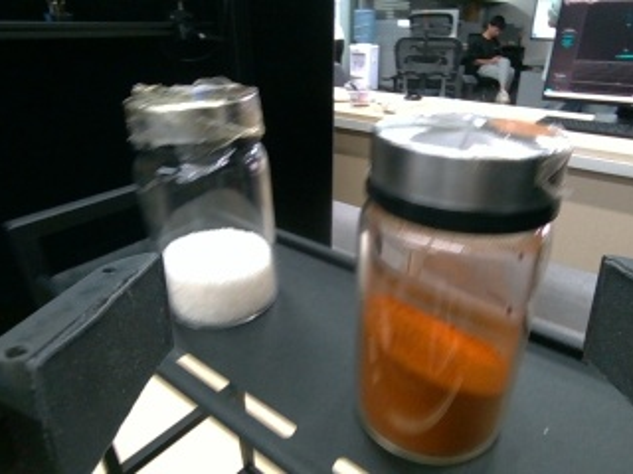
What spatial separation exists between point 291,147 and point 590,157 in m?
0.91

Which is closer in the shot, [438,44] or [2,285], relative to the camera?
[2,285]

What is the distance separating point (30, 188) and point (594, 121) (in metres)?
1.83

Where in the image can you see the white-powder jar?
[208, 202]

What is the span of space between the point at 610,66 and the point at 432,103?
680 millimetres

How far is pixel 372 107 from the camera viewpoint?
71.84 inches

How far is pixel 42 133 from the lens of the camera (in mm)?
1085

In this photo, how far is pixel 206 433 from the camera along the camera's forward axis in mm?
534

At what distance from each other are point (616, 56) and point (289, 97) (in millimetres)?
1276

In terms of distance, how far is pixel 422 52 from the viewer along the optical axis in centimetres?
327.4

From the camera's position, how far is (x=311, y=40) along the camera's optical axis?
105.2 cm

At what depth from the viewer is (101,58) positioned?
1.17 m

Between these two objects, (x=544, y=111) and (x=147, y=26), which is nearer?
(x=147, y=26)

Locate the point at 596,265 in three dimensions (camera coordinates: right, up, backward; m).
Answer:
(0.942, -0.097, -1.398)

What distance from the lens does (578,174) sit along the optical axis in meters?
1.32

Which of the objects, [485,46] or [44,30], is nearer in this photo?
[44,30]

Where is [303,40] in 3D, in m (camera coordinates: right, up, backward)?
(-0.030, 0.479, -1.046)

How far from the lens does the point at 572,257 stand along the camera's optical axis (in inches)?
56.52
